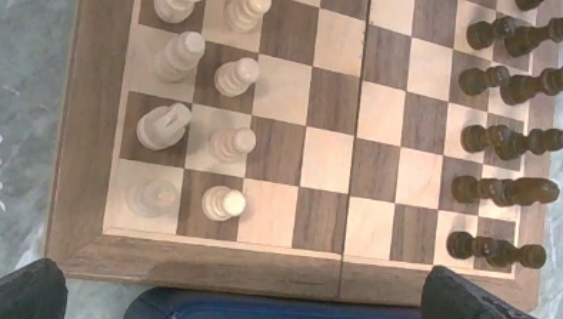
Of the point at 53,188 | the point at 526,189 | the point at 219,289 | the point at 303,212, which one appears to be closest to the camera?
the point at 53,188

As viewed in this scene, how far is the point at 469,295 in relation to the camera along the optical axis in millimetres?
118

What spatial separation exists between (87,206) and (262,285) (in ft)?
0.297

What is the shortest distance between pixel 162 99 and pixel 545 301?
0.292m

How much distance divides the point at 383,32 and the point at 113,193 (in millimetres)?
168

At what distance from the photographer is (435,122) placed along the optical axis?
1.146ft

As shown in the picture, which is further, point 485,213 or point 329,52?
point 485,213

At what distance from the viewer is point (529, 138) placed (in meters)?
0.352

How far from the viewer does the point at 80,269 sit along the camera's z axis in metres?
0.261

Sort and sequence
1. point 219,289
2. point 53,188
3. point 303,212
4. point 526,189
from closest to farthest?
point 53,188
point 219,289
point 303,212
point 526,189

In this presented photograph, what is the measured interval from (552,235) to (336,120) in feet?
0.644

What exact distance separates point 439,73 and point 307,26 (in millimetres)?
85

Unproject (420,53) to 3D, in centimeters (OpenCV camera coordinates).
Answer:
(7.7, -5.8, 34.8)

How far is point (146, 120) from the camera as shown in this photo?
26.6 centimetres

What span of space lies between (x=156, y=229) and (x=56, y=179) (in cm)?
4.8

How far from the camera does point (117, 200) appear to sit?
0.270 metres

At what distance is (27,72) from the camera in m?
0.282

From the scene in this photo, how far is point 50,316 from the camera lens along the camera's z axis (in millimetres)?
137

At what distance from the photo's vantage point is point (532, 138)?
350mm

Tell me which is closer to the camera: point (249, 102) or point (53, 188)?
point (53, 188)

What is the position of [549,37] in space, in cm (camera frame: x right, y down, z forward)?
(15.2, -6.8, 35.7)

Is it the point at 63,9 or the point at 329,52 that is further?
the point at 329,52

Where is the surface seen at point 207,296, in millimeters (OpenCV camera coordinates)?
(-31, 58, 259)
